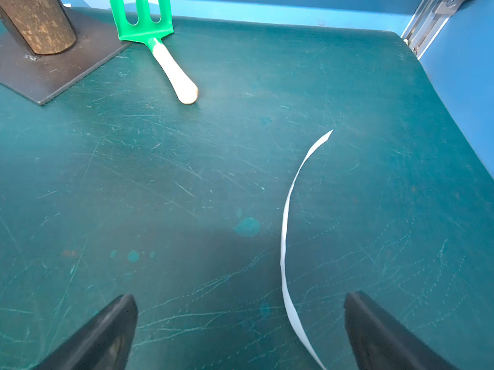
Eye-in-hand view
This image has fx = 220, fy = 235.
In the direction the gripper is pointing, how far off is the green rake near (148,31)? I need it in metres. Around 0.293m.
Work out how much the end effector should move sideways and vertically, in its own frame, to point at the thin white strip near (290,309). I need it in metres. 0.032m to the right; 0.052m down.
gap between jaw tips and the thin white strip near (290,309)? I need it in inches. Around 2.8in.
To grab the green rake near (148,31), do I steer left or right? Left.
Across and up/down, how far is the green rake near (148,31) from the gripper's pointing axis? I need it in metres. 0.126m to the left; 0.124m up.
